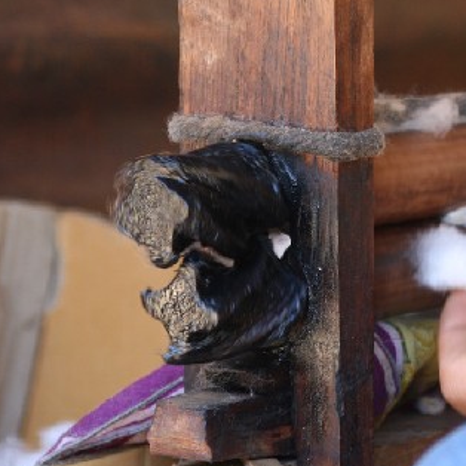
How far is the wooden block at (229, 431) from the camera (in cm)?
117.8
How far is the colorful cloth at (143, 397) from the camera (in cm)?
125.0
